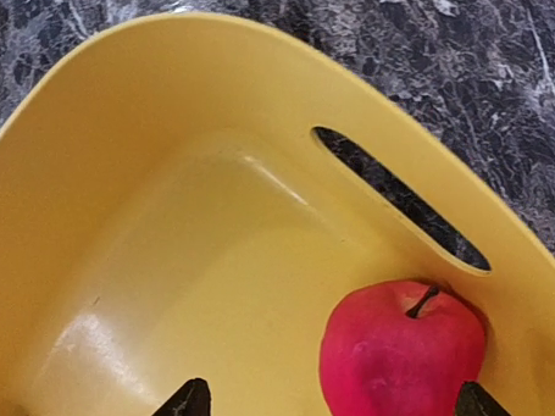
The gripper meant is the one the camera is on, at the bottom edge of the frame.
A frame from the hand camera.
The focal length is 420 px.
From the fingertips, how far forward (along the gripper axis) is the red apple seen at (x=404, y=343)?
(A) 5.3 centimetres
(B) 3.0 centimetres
A

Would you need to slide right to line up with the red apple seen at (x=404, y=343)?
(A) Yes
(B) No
A

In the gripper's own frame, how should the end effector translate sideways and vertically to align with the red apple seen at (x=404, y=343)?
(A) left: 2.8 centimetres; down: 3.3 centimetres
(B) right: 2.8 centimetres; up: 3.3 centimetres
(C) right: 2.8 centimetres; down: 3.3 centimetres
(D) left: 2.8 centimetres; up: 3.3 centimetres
C

